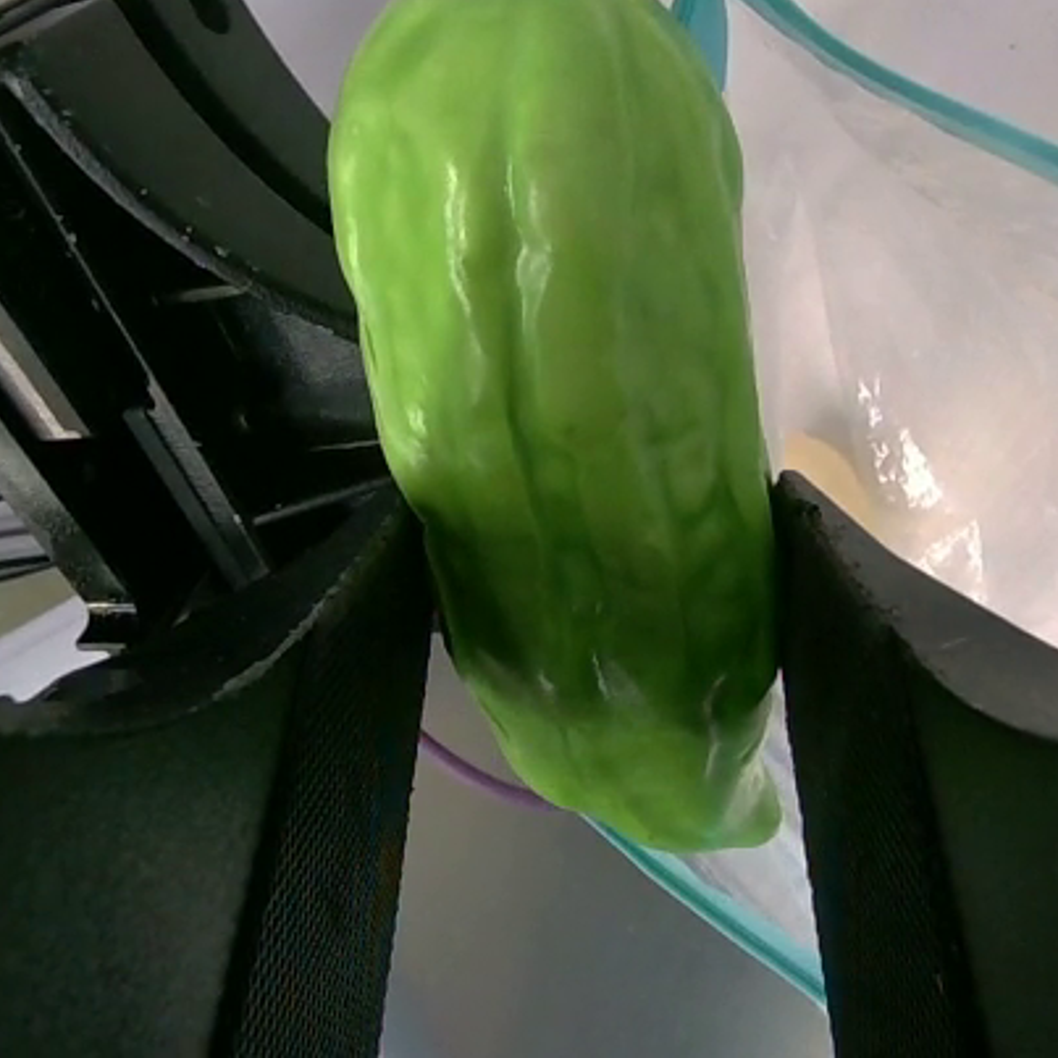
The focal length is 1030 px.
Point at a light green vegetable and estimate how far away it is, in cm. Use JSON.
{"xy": [534, 158], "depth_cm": 10.9}
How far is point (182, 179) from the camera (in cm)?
14.5
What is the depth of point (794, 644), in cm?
12.4
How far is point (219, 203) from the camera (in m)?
0.148
